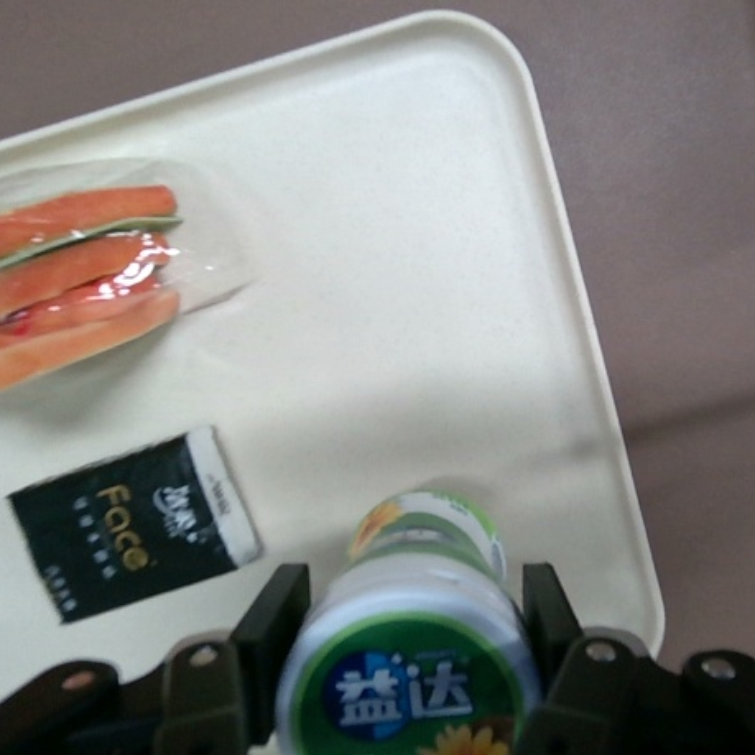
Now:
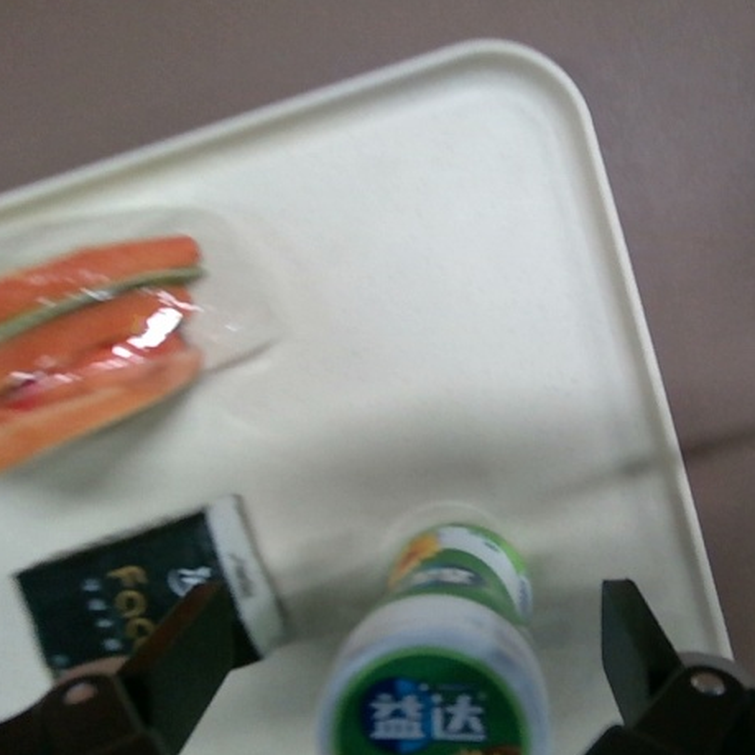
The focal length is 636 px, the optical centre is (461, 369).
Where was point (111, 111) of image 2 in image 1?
[88, 65]
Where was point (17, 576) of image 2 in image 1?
[10, 495]
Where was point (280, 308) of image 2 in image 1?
[251, 254]
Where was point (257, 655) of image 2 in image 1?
[232, 565]
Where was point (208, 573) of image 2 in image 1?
[187, 490]
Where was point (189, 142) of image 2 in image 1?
[165, 97]
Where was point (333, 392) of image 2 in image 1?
[300, 331]
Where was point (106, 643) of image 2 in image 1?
[96, 556]
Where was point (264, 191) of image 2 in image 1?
[235, 145]
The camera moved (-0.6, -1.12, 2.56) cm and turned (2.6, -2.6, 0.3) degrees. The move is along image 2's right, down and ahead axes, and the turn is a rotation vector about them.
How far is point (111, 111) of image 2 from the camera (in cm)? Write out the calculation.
Match in image 1: (88, 65)
Lens distortion: small
Corrected for the turn = (88, 65) rotated by (-2.6, 2.6, -0.3) degrees = (131, 108)
Shift in x = 131 − 111 = 20 px
Pixels from centre = 131 − 461 = -330 px
Depth = (focal length × move right − pixels from centre × move ahead) ÷ shift = (636 × (-0.6) − (-330) × 2.56) ÷ 20 = (-381.6 − (-844.8)) ÷ 20 = 463.2 ÷ 20 = 23.2 cm
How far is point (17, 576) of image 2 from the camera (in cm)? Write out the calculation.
Match in image 1: (10, 495)
Lens distortion: small
Corrected for the turn = (10, 495) rotated by (-2.6, 2.6, -0.3) degrees = (49, 523)
Shift in y = 523 − 576 = -53 px
Pixels from centre = 523 − 369 = 154 px
Depth = (focal length × move down − pixels from centre × move ahead) ÷ shift = (636 × (-1.12) − 154 × 2.56) ÷ (-53) = (-712.32 − 394.24) ÷ (-53) = -1106.56 ÷ (-53) = 20.9 cm
